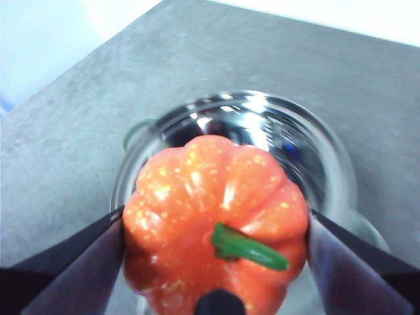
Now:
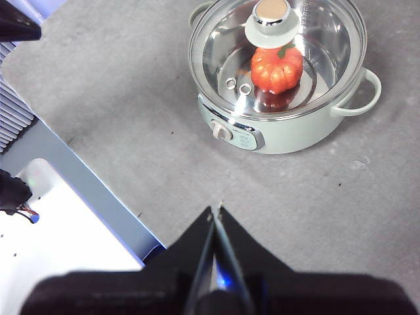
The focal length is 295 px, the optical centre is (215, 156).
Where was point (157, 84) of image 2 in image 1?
[94, 209]
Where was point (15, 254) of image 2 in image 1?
out of view
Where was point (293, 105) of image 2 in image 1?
hidden
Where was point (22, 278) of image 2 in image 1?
out of view
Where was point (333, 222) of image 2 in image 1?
out of view
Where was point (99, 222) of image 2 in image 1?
out of view
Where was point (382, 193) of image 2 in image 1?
out of view
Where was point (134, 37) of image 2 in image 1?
[77, 149]
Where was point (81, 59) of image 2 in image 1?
[12, 176]
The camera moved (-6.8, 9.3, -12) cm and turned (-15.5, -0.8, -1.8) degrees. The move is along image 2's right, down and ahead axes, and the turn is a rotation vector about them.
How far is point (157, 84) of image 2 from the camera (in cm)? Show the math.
Same point in image 1: (94, 209)
Lens distortion: small
Corrected for the turn = (94, 209) rotated by (15.5, 0.8, 1.8) degrees = (100, 125)
Parallax in x = 100 - 157 = -57 px
Pixels from centre = 100 - 215 = -115 px
Depth = (focal length * move right - pixels from centre * move ahead) / parallax = (295 * (-6.8) - (-115) * (-12)) / (-57) = (-2006 - 1380) / (-57) = -3386 / (-57) = 59.4 cm
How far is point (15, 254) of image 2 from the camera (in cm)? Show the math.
Same point in image 1: out of view, so can't triangulate
Depth by eye ~ 51.8 cm
